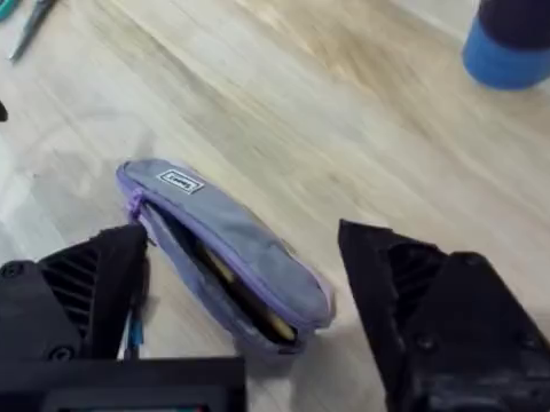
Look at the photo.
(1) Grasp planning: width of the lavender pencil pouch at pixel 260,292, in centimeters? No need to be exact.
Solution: 8
